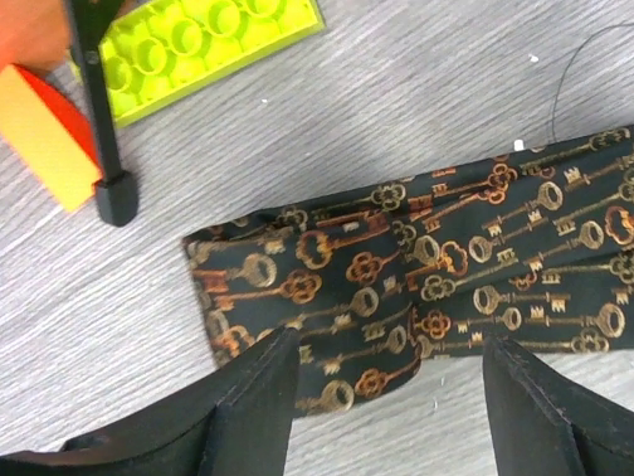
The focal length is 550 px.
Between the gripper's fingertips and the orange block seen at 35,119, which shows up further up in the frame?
The orange block seen at 35,119 is further up in the frame.

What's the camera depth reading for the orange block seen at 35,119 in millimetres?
Maybe 208 mm.

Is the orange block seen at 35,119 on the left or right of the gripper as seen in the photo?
Left, that's it.

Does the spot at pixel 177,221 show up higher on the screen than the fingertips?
Yes.

